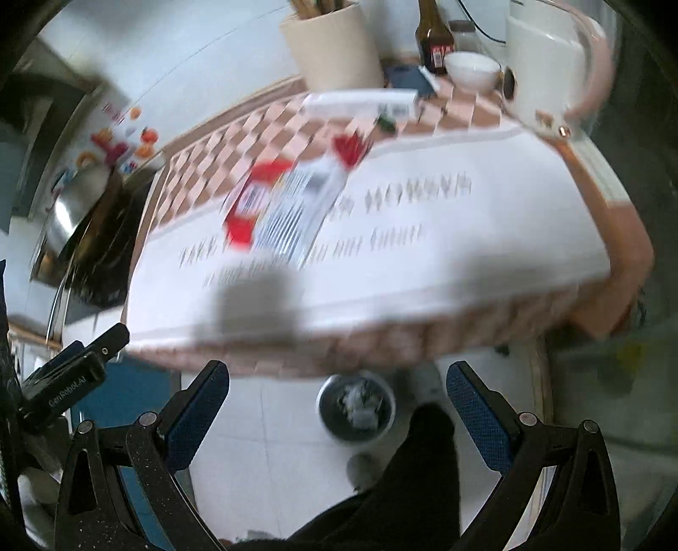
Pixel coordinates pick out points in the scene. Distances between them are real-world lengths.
The point at column 457, row 108 and the point at column 177, row 415 are 52 cm apart.
Along the camera's viewing axis, the point at column 177, row 415 is 7 cm out.
Relative to the camera, the point at column 269, row 332 sits at a depth of 32 cm.
The point at column 159, row 404 has a depth from the camera of 110 cm.
